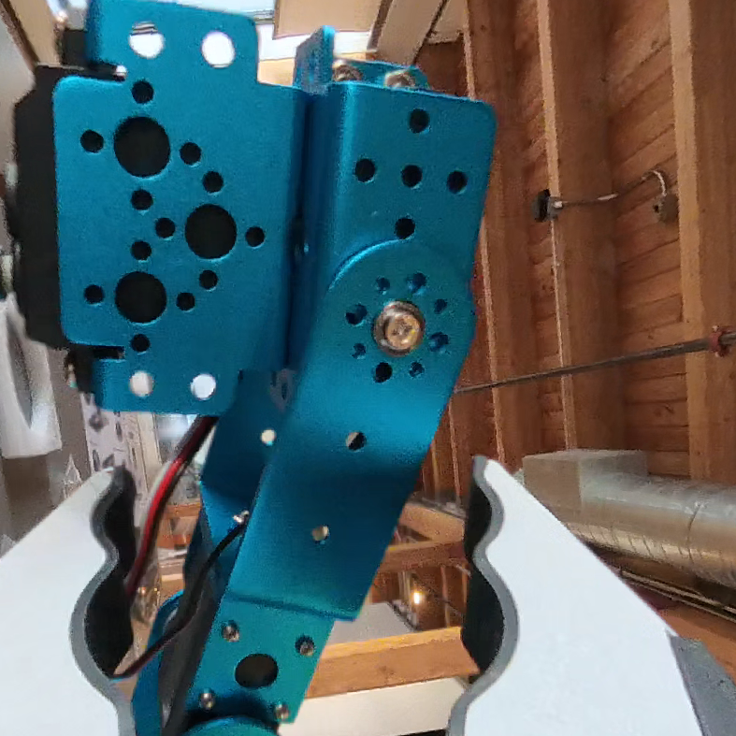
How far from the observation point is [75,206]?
0.12 meters

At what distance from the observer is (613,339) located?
4.59 metres

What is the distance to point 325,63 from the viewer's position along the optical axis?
0.13 metres

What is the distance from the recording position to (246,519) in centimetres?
12.8

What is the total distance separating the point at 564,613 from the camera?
9.2cm

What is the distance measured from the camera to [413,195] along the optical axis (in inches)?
4.70

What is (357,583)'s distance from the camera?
12.9cm
